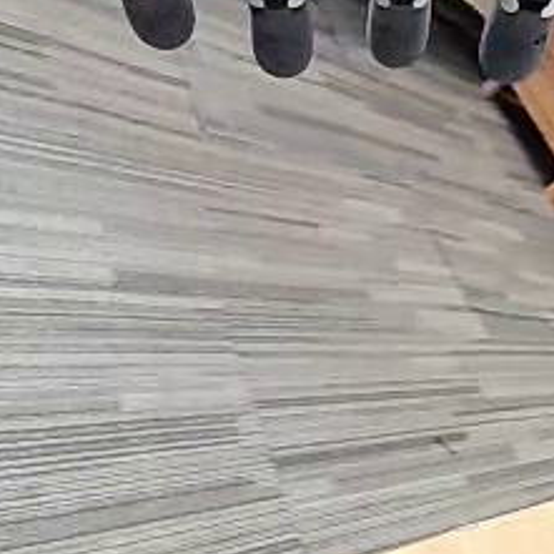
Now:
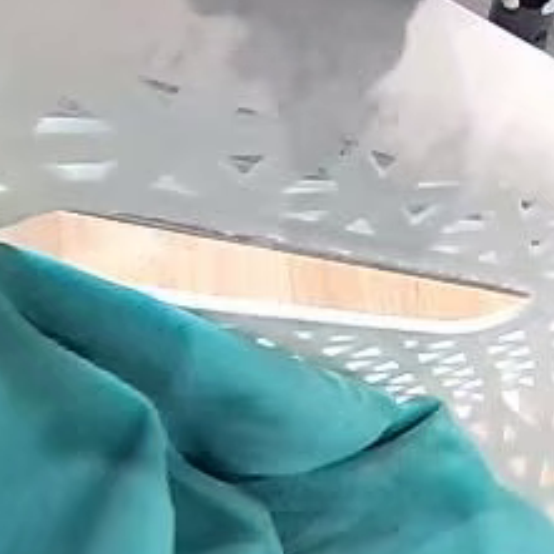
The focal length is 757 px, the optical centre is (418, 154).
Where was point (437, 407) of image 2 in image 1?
out of view
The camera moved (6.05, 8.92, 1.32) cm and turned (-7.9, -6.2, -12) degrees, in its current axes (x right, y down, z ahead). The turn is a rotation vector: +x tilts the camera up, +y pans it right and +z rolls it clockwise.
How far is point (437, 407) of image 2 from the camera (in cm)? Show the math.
In image 1: out of view, so can't triangulate
Depth ≈ 18.6 cm
